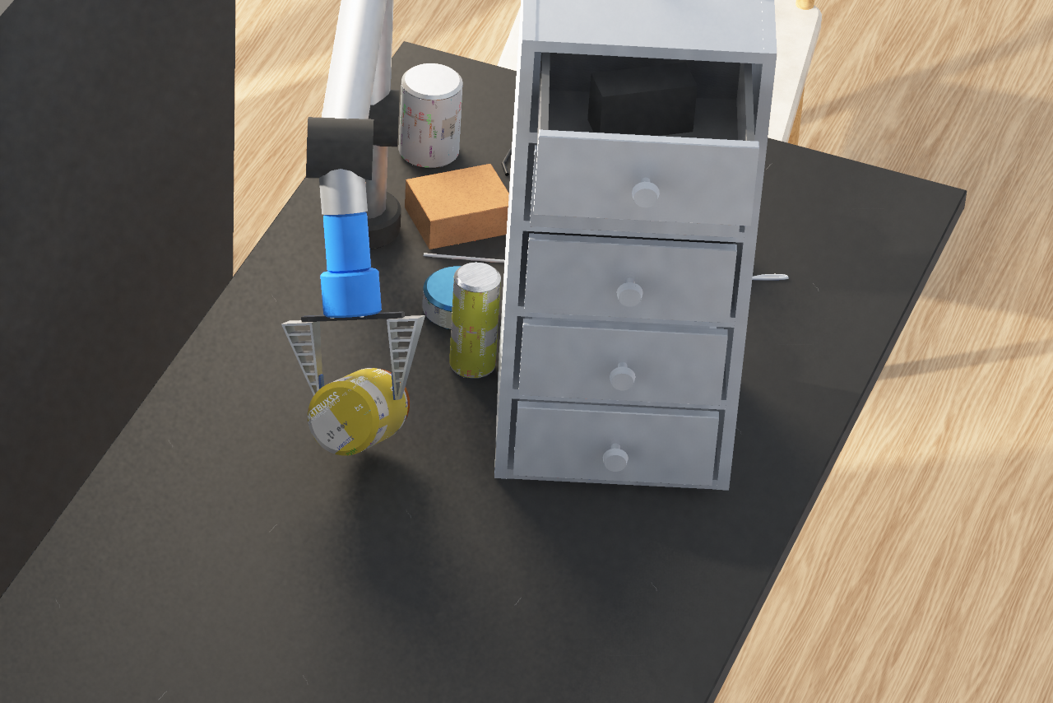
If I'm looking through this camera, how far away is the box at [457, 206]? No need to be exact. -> 4.9 m
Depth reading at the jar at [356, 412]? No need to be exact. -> 4.5 m
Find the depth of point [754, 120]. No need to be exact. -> 4.3 m
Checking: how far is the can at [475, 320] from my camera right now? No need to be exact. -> 4.7 m
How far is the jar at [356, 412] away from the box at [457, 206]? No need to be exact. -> 0.5 m
